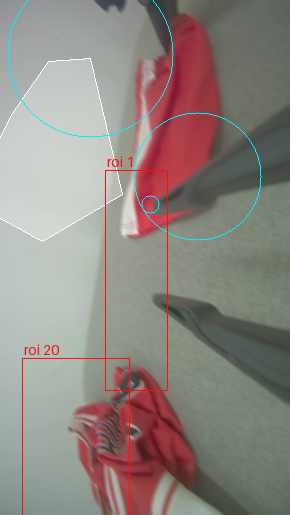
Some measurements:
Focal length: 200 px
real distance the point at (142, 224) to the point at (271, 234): 16.7 centimeters
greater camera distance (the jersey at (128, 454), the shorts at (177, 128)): The shorts
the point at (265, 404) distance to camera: 14.8 centimeters
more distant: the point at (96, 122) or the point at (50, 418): The point at (96, 122)
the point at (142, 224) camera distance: 27.8 centimeters
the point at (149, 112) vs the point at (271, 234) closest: The point at (271, 234)
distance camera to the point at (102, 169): 62.6 centimeters
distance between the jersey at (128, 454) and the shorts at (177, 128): 35.1 centimeters
